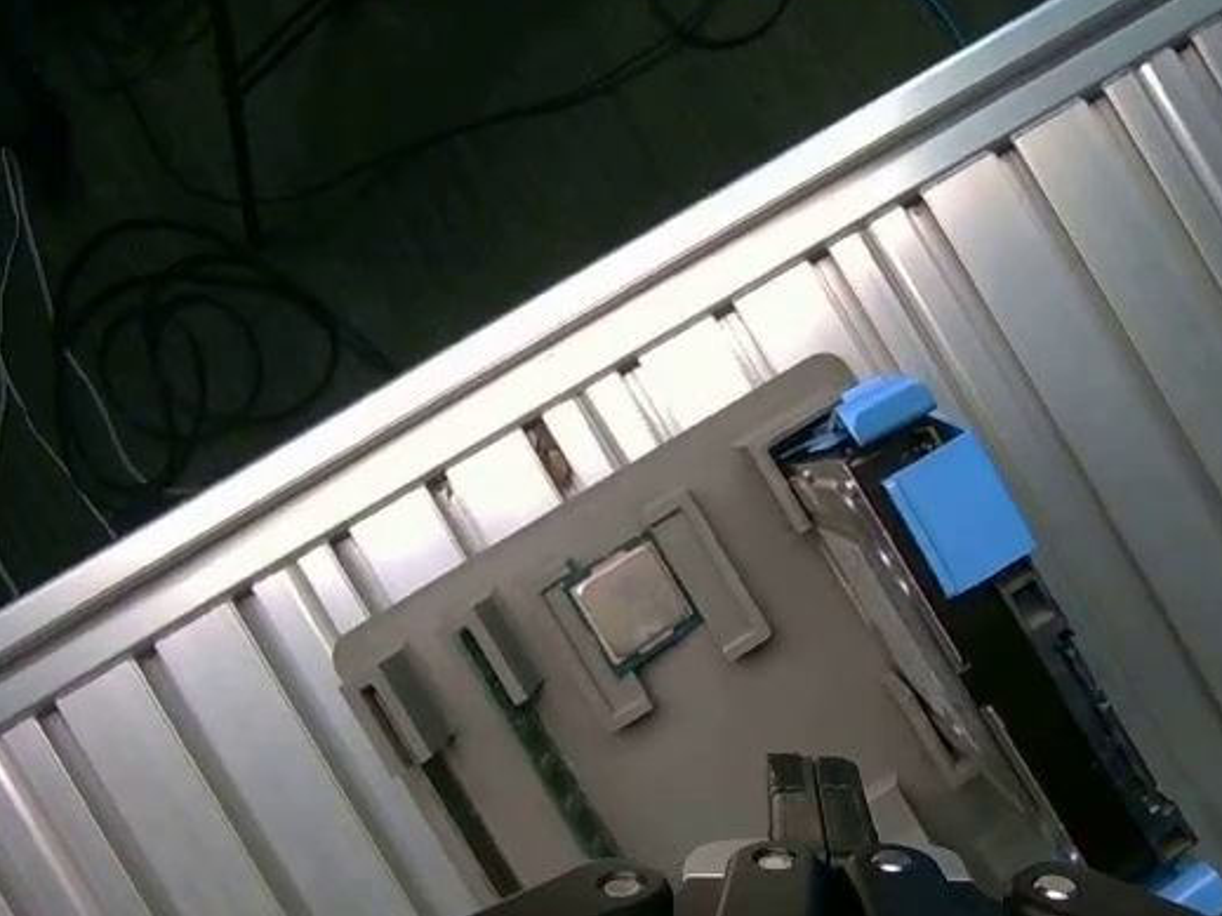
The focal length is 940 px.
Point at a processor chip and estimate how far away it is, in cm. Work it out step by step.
Pixel: (632, 601)
Opposite edges: (605, 559), (659, 648)
Apparent size = sqrt((659 - 605)^2 + (648 - 559)^2) = 104 px
True size: about 3.5 cm
Distance from the camera = focal length * true size / apparent size = 940 * 3.5 / 104 = 31.6 cm
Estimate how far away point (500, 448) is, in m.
0.332
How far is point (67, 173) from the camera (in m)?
1.146
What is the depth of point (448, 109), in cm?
116.1
